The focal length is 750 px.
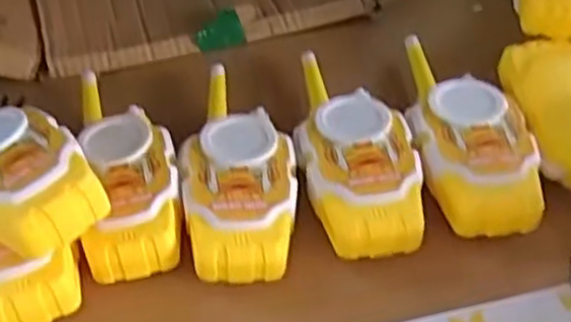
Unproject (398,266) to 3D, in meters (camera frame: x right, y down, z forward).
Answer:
(0.062, 0.058, 0.413)

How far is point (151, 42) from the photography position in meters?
0.55

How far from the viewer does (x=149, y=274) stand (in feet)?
1.32

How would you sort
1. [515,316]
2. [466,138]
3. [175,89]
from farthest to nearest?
[175,89]
[466,138]
[515,316]

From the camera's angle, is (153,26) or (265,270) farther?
(153,26)

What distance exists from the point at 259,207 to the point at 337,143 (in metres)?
0.07

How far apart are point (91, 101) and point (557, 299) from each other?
12.21 inches

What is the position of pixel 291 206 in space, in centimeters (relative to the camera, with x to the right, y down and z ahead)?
(0.3, 2.5, 40.7)

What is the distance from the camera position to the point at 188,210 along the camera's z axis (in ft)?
1.32

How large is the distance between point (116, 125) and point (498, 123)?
8.95 inches

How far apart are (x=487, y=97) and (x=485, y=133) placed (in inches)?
1.27

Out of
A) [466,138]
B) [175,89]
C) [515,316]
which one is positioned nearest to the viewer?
[515,316]

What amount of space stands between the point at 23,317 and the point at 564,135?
1.052 ft

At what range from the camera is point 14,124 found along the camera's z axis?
39.4 centimetres

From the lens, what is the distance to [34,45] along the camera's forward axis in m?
0.53

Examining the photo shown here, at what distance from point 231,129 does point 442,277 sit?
0.15 m

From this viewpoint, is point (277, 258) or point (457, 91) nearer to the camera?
point (277, 258)

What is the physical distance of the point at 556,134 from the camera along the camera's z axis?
45.0 cm

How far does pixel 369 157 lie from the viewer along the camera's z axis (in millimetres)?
427

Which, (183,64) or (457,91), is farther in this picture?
(183,64)

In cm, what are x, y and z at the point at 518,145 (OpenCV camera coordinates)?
(13.4, -0.9, 43.4)

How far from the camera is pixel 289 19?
0.56 m

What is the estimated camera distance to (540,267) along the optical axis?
40.9 centimetres
